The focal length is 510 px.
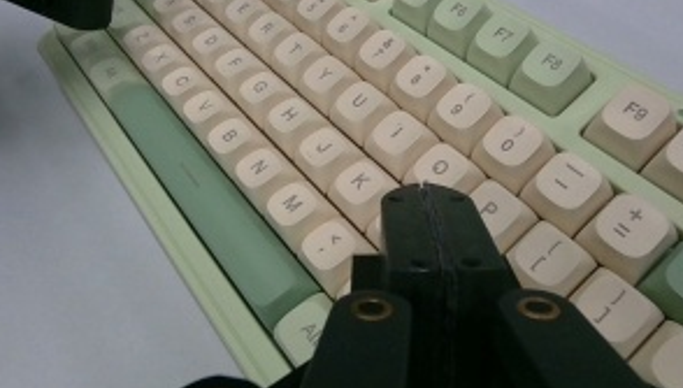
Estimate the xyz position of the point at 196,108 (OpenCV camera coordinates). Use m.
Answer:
(-0.051, -0.031, 0.183)

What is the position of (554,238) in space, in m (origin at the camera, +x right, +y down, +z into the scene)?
(0.054, 0.011, 0.124)

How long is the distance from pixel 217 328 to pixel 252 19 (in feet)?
0.40

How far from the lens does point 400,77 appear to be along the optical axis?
0.16 metres

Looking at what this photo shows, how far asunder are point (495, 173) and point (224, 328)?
8.8cm

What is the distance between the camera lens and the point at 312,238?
0.469 ft

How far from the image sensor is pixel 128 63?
0.698 feet

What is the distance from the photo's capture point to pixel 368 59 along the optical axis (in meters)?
0.17

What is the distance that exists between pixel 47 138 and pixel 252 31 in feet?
0.38

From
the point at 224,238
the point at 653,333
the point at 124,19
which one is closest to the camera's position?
the point at 653,333

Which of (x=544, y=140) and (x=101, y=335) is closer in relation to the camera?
(x=544, y=140)

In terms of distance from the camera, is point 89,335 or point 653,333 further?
point 89,335

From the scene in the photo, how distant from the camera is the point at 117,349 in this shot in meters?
0.17

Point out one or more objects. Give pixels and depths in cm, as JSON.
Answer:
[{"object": "keyboard", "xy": [351, 63], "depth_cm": 17.8}]

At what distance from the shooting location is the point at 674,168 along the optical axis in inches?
4.73

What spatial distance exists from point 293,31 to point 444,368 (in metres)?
0.15

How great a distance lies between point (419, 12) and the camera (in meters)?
0.17

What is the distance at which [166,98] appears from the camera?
0.20 metres
